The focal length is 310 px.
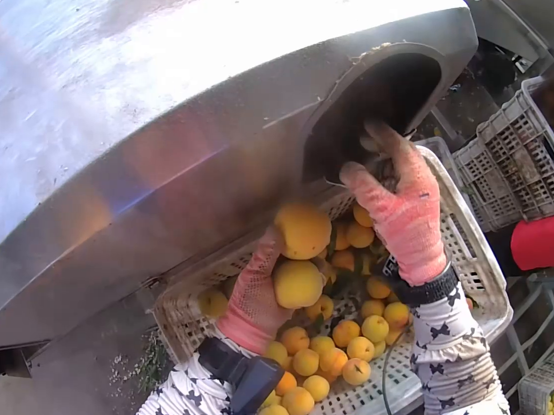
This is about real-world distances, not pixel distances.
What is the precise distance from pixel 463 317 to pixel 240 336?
0.793 ft

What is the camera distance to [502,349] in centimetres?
118.7

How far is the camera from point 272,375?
11.04 inches

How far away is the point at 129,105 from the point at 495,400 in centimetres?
43.3

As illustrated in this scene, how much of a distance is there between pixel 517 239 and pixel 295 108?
90.4cm

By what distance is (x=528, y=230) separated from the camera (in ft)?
2.27

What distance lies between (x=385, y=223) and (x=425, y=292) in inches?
3.21

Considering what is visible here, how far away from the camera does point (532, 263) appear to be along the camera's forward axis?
0.68 m

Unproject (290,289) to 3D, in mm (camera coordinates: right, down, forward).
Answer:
(15, 88, 326)

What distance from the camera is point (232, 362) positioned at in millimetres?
299

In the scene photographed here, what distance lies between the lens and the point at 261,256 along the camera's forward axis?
1.036ft

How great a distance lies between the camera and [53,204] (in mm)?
174

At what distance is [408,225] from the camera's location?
0.839 feet

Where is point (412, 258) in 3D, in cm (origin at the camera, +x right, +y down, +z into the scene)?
(12.6, 4.5, 26.3)

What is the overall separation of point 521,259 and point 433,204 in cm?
77.3

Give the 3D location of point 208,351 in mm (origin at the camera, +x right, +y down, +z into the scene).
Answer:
(-78, 157, 307)

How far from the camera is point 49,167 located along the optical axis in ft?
0.57
